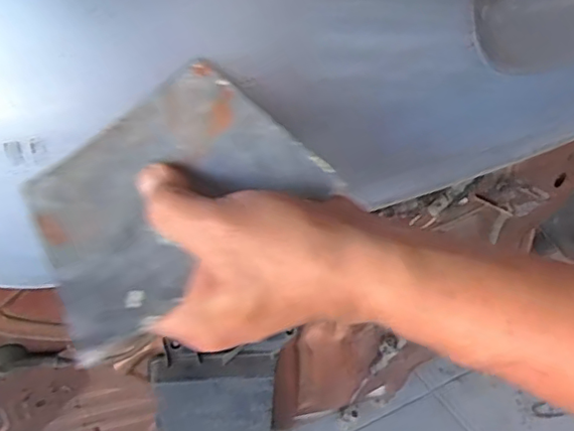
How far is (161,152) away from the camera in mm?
302

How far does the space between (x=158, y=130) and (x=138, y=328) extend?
4.01 inches

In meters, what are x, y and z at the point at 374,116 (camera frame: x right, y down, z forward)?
(0.055, -0.062, 0.370)

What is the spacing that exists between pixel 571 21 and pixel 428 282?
296 millimetres

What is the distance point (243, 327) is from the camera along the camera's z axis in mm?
267

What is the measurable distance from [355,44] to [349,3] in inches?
0.91

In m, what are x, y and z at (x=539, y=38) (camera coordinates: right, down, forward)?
(0.183, -0.128, 0.428)

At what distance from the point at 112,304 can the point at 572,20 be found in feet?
1.259

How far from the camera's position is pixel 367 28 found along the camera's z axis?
1.129 ft

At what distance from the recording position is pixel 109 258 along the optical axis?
0.943 feet

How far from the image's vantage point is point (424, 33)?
364 millimetres

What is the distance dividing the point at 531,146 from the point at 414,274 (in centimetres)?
27.6

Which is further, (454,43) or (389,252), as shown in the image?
(454,43)

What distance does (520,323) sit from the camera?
23.9cm

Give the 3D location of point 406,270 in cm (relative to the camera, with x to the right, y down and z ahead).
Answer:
(5.1, 2.3, 25.1)

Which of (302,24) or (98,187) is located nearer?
(98,187)

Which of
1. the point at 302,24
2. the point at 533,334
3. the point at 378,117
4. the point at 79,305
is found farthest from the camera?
the point at 378,117

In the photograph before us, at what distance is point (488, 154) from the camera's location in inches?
17.66

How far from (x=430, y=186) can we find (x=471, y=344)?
0.666ft

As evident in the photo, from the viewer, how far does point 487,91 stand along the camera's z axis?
0.412m

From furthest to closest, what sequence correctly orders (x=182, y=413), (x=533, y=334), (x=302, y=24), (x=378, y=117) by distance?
(x=182, y=413)
(x=378, y=117)
(x=302, y=24)
(x=533, y=334)

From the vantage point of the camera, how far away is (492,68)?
1.340 feet

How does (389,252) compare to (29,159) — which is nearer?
(389,252)
